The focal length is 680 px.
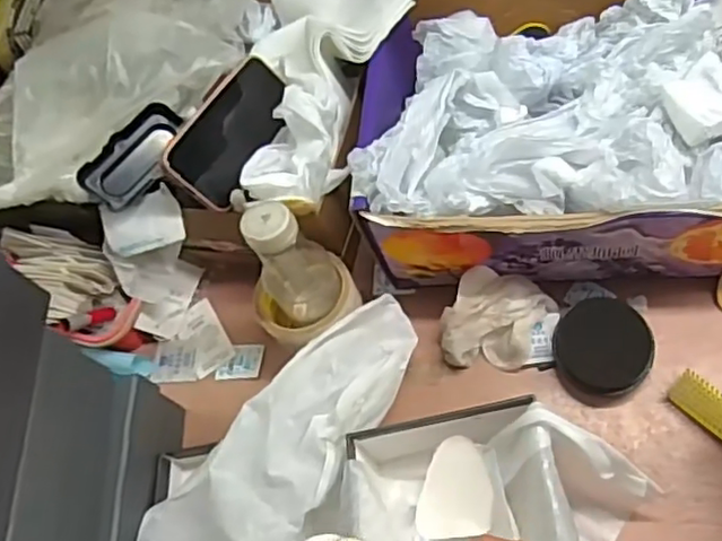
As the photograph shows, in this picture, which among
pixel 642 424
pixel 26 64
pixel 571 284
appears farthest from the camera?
pixel 26 64

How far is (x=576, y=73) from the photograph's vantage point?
648mm

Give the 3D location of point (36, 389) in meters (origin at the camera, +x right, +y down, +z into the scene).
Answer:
(-0.217, 0.082, 0.549)

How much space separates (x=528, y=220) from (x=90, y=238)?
0.440 m

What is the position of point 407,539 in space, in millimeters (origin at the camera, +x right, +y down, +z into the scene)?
(42, 219, 570)

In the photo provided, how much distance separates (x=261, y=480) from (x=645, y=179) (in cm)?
41.4

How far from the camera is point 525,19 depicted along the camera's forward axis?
743 millimetres

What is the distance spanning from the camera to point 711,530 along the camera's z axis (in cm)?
53.5

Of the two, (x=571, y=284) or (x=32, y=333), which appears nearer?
(x=32, y=333)

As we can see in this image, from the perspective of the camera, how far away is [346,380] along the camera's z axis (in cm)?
62.3

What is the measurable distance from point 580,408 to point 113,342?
450 millimetres

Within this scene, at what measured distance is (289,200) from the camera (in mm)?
611

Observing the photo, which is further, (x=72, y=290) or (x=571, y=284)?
(x=72, y=290)

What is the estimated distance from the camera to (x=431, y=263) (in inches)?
25.67

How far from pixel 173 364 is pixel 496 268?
13.24 inches

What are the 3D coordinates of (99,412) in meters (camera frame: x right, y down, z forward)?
(-0.201, 0.114, 0.622)

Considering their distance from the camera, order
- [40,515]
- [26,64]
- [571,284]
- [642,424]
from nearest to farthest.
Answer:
[40,515]
[642,424]
[571,284]
[26,64]

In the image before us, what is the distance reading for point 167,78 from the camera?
0.715 metres

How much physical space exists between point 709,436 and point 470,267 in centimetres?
27.0

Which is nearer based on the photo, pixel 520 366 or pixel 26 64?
pixel 520 366

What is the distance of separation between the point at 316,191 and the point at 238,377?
210 millimetres

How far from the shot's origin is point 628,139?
0.582 meters

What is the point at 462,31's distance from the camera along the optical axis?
694mm
